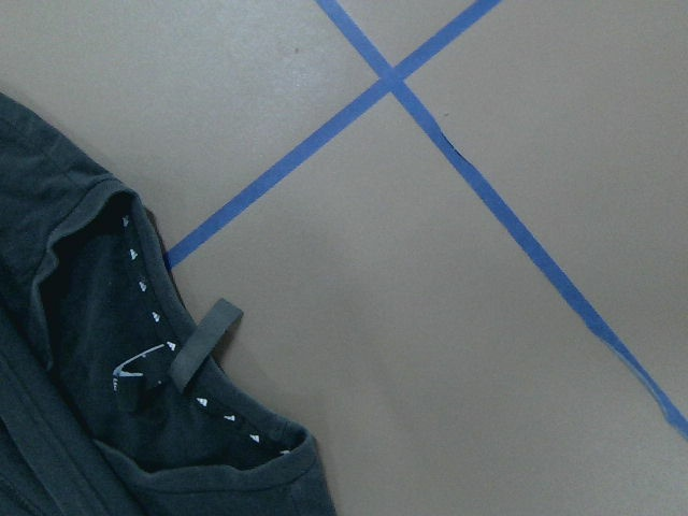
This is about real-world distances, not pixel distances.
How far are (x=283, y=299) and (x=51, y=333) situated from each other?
13.9 cm

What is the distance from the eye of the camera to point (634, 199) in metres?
0.292

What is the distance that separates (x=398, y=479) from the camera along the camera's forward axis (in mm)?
287

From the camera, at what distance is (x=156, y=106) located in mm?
306

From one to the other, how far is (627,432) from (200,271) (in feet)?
0.871

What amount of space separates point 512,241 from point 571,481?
5.56 inches

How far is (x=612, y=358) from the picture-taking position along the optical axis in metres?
0.287

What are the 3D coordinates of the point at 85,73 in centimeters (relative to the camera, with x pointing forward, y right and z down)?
(30.8, -16.1, -11.4)

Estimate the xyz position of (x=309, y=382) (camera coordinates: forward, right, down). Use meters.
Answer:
(0.292, -0.021, 0.074)

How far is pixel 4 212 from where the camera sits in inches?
11.51

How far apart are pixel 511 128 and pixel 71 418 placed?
312mm

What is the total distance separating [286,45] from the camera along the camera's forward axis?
0.307m

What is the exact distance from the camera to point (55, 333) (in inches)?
11.56

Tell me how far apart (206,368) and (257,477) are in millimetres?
68

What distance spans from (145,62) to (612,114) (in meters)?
0.285

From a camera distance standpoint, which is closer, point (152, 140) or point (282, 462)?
point (282, 462)

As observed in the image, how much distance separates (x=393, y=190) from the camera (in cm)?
29.8

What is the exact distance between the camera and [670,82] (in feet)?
0.969

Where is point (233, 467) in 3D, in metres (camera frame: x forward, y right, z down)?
(0.286, -0.064, 0.121)
